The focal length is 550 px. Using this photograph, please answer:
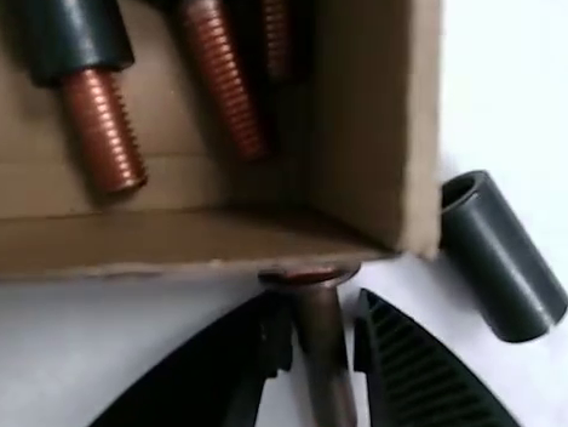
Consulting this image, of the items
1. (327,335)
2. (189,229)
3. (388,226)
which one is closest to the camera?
(388,226)

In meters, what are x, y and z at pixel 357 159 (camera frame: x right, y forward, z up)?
(0.011, 0.083, 0.008)

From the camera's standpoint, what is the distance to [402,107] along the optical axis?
0.067 metres

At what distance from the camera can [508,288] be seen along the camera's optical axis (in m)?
0.110

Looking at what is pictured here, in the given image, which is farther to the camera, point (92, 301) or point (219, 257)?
point (92, 301)

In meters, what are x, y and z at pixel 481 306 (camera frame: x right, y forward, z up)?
(0.043, 0.116, -0.020)

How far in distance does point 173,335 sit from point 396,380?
0.173 feet

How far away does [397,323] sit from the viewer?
0.370 feet

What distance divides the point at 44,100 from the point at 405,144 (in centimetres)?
8.0

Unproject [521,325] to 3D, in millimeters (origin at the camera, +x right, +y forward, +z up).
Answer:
(49, 111, -23)

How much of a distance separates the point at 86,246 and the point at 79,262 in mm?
11

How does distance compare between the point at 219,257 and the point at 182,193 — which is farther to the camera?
the point at 182,193

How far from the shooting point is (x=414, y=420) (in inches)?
3.41

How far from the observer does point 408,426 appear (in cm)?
8.6

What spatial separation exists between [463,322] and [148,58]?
0.091 metres

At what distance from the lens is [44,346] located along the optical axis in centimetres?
12.3

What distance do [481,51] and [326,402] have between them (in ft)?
0.279

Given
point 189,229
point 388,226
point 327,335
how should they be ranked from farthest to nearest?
point 327,335 > point 189,229 > point 388,226

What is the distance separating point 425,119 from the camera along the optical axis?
0.065 metres

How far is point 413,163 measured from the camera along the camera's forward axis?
0.215 feet

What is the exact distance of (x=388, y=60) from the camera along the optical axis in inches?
2.77

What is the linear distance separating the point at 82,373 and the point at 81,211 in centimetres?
3.7

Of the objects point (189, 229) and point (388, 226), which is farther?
point (189, 229)
